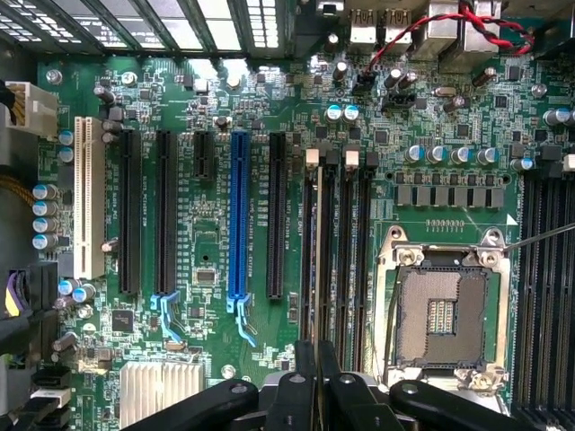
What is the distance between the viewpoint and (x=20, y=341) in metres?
0.146

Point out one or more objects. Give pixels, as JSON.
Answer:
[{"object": "ram", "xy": [318, 261]}]

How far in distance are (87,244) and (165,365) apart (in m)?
0.080

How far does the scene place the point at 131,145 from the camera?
0.192m

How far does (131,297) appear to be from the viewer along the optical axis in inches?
7.93

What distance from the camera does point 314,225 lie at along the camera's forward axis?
0.198m

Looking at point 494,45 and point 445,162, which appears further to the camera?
point 445,162

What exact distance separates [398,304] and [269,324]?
7.4 centimetres

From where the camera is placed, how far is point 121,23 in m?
0.166

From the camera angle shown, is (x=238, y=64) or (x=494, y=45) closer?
(x=494, y=45)

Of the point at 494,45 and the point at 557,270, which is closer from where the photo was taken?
the point at 494,45

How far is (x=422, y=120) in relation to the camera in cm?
19.7

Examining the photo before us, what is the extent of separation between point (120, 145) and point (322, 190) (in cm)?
11.3

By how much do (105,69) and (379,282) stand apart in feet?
0.639

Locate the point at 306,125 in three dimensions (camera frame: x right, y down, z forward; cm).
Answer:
(1.1, -5.3, 19.8)

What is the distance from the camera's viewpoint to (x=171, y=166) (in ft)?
0.644

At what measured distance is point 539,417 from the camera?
0.196m

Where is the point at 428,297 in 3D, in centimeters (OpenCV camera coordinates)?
(8.0, 4.4, 20.0)
